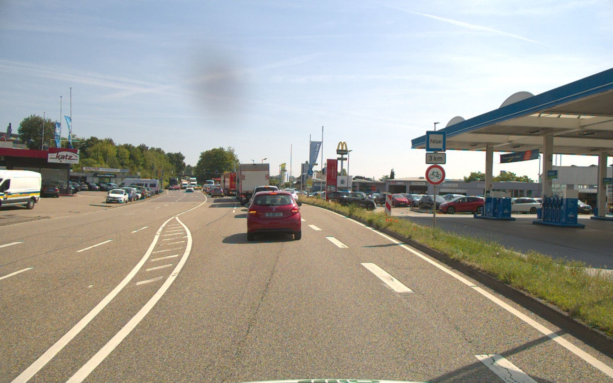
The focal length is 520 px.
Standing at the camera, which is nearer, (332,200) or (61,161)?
(332,200)

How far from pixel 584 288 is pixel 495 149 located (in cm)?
3635

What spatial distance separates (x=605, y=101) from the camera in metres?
19.7

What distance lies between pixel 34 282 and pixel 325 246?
706 centimetres

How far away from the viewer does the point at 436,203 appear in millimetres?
50414

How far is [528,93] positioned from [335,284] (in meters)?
18.4

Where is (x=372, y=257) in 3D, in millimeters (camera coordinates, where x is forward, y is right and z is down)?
(11470, 1356, 1465)

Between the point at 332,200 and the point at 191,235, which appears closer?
the point at 191,235

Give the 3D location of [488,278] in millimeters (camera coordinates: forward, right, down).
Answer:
(8382, 2878, 1394)

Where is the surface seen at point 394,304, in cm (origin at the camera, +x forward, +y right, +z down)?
(687, 111, 147)

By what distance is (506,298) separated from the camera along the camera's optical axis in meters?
7.20

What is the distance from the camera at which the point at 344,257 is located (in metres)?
11.5

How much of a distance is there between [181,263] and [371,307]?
569 cm

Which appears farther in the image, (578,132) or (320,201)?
(320,201)

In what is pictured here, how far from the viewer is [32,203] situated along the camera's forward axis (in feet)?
118

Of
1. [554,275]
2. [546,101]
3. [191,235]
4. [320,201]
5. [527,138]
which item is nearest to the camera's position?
[554,275]

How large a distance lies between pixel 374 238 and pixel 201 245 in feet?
17.0

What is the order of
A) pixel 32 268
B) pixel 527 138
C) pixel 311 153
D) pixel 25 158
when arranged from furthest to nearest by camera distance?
1. pixel 311 153
2. pixel 25 158
3. pixel 527 138
4. pixel 32 268

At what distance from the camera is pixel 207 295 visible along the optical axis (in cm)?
754

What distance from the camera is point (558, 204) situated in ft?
92.2

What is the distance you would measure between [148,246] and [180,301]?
7938mm

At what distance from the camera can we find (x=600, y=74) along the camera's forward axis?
57.7ft

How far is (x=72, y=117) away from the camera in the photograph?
60832 millimetres
